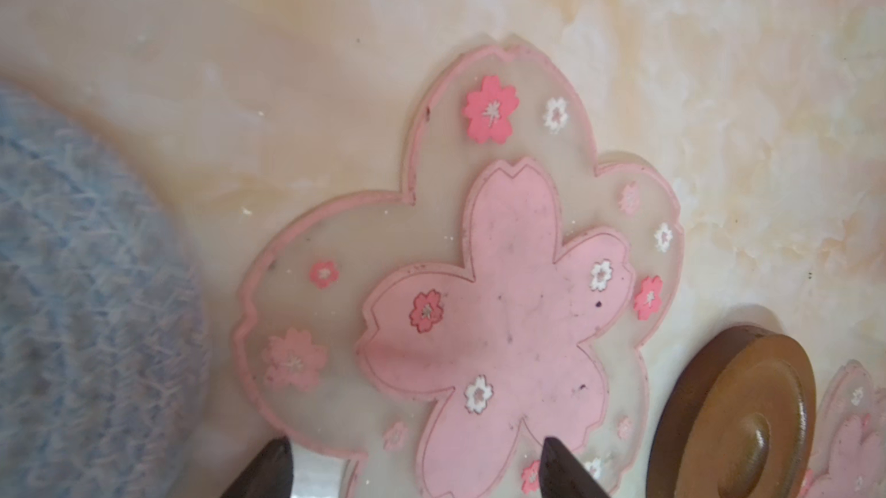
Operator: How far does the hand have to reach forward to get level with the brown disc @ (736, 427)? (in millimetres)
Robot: I'd say 53 millimetres.
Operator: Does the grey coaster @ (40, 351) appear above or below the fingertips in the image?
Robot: The grey coaster @ (40, 351) appears above the fingertips in the image.
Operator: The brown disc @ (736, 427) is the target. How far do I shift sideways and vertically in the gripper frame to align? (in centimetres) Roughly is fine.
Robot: It's 14 centimetres to the right and 6 centimetres down in the gripper's frame.
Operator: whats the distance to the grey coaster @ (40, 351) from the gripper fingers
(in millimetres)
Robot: Around 79 millimetres to the grey coaster @ (40, 351).
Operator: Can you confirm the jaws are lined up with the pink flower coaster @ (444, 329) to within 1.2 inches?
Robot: yes
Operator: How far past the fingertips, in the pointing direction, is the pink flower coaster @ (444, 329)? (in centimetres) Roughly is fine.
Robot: 3 centimetres more.
